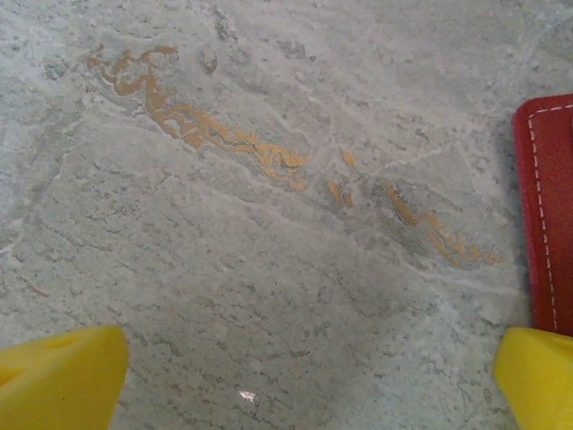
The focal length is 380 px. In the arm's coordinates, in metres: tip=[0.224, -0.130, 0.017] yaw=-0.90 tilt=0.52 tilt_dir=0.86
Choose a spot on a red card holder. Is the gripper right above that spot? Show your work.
Red card holder: at (558, 263)
Spot straight below the gripper: (316, 341)
Error right in the picture ~ 0.057 m
Error up in the picture ~ 0.021 m
Picture right, in the arm's axes = (cos(yaw), sin(yaw)) = (cos(-0.90), sin(-0.90)) = (0.622, -0.783)
Picture up, in the arm's axes = (-sin(yaw), cos(yaw)) = (0.783, 0.622)
Move = error right * picture right + error up * picture up = 0.057 * (0.622, -0.783) + 0.021 * (0.783, 0.622) = (0.052, -0.032) m
New position = tip + move = (0.224, -0.130) + (0.052, -0.032) = (0.276, -0.162) m
Length of the move = sqrt(0.052**2 + (-0.032)**2) = 0.061 m
Lined up (within 0.02 m)? 0.061 >= 0.02, so no
